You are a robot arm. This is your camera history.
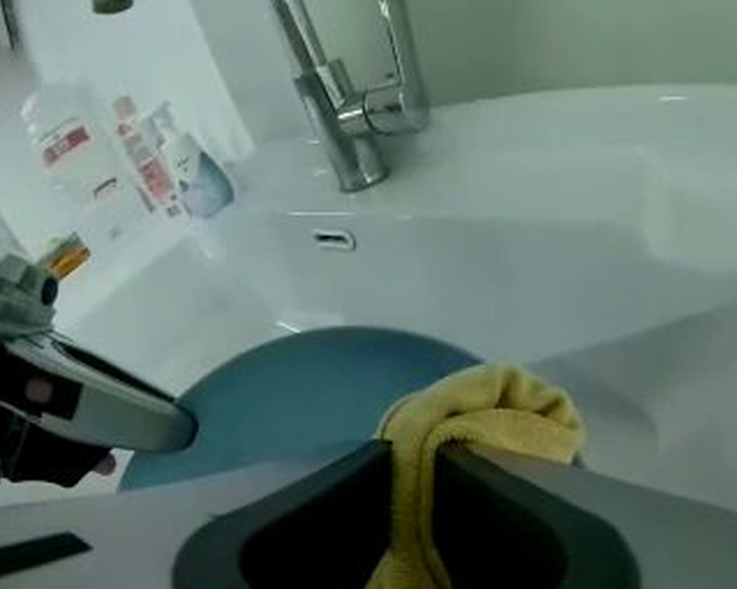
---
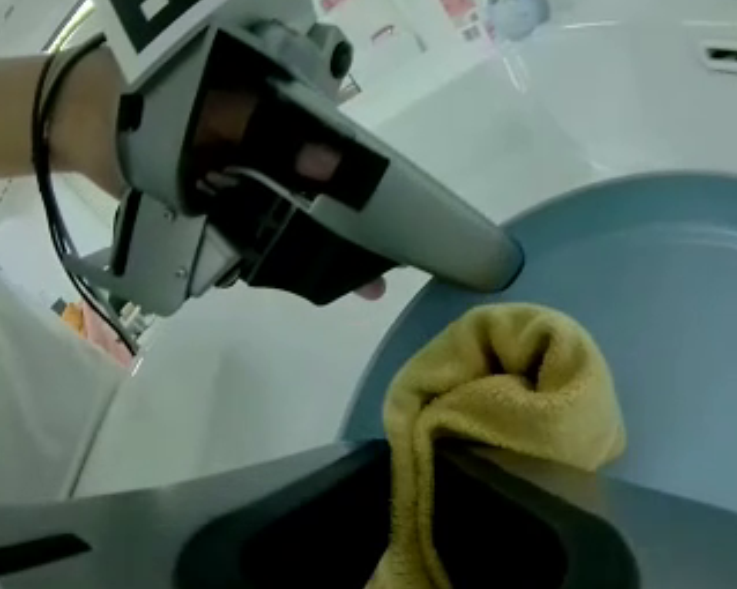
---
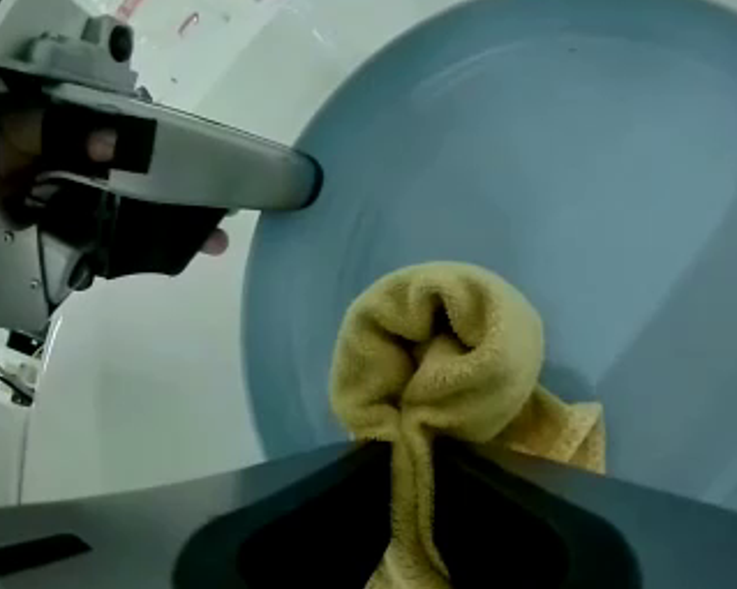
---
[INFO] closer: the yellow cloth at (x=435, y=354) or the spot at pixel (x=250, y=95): The yellow cloth at (x=435, y=354)
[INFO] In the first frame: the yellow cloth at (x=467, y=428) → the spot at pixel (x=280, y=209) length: 29.3 centimetres
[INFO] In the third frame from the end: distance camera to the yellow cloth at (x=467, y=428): 10.1 centimetres
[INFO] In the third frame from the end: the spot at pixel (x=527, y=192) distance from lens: 18.8 centimetres
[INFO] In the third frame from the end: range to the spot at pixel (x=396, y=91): 22.0 centimetres
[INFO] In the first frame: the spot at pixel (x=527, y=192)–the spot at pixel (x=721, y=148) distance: 12.5 centimetres
